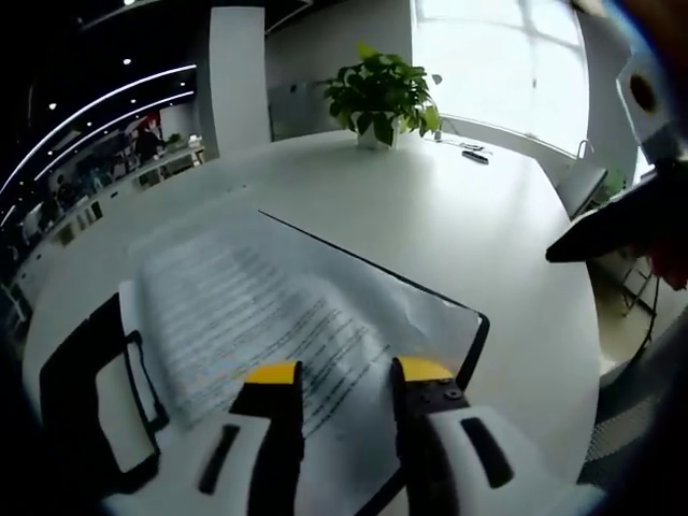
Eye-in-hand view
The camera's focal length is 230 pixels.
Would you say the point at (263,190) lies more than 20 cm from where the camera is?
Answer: Yes
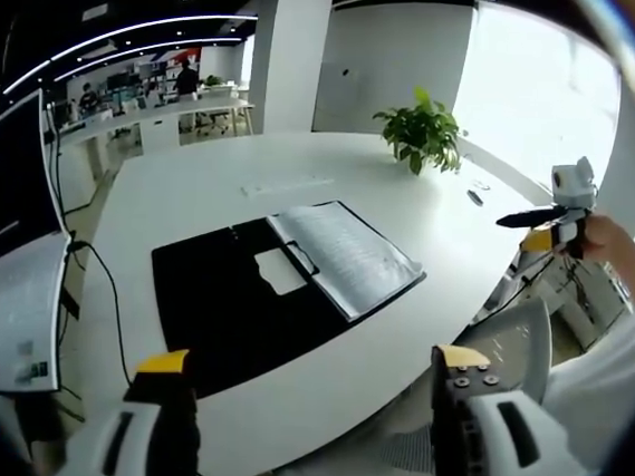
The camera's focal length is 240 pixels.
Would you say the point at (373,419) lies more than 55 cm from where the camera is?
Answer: No
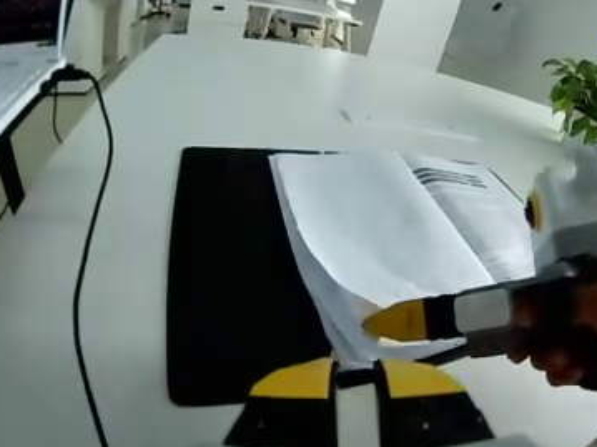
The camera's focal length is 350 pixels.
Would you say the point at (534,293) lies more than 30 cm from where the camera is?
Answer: No
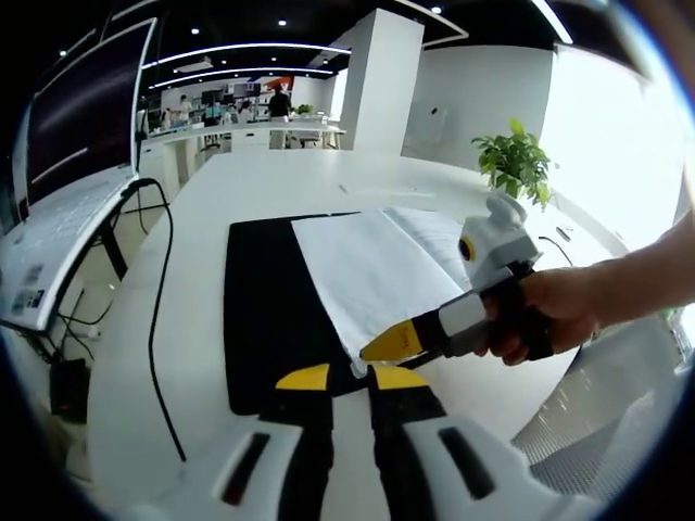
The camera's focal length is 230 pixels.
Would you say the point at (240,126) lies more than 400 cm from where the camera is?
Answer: No
